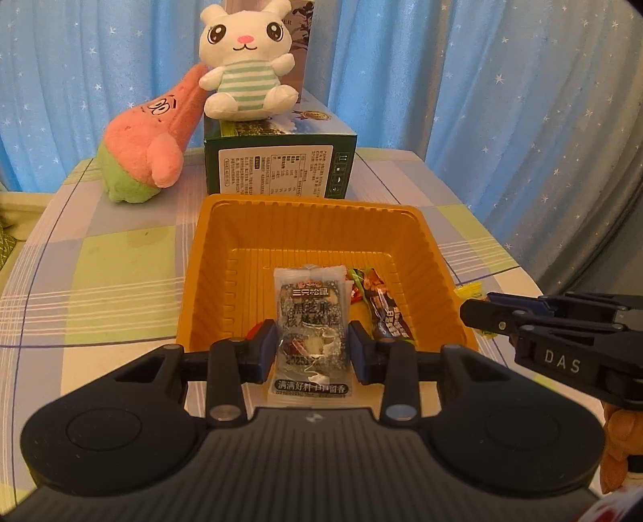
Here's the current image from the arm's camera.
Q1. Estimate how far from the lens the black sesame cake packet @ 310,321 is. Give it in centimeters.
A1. around 14.7 cm

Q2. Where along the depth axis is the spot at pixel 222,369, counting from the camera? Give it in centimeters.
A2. around 8.0 cm

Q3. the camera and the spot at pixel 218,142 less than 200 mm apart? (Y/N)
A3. N

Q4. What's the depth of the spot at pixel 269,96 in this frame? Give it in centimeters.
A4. around 33.2 cm

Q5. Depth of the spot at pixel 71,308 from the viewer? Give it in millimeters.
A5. around 268 mm

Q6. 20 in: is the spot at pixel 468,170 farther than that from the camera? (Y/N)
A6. Y

